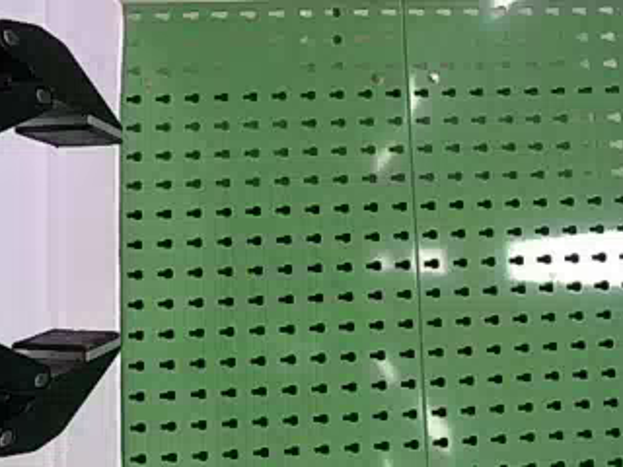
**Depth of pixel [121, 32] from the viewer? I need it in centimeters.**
About 71 centimeters

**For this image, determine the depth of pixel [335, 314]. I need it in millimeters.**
About 703 millimeters

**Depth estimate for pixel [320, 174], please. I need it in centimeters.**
About 72 centimeters

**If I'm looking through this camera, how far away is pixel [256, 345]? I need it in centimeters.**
About 69 centimeters

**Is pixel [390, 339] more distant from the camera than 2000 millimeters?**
No

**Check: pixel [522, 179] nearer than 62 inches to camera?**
Yes

